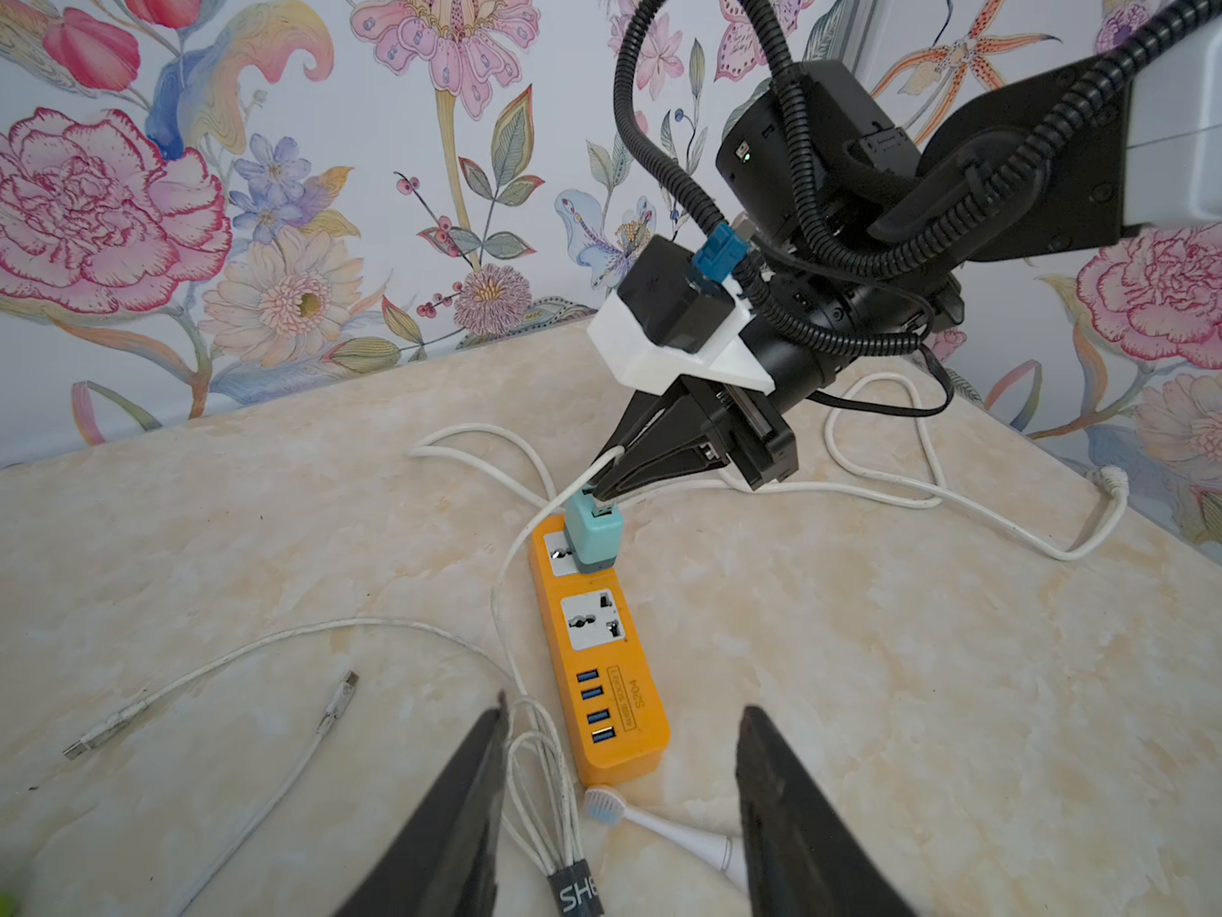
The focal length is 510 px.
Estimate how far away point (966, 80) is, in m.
0.558
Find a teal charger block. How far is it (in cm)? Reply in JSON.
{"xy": [594, 526], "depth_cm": 31.6}
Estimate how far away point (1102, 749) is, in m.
0.325
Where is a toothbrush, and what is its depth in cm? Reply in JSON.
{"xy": [721, 851], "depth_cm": 26.8}
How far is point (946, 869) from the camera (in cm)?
27.4
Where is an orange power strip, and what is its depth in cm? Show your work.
Location: (604, 676)
Edges: (553, 657), (637, 636)
Size in pixels = √((637 - 553)² + (657 - 636)²) = 87 px
Actual size ≈ 5.0 cm
Distance from the camera = focal length · actual size / size in pixels = 510 · 5.0 / 87 = 29.3 cm
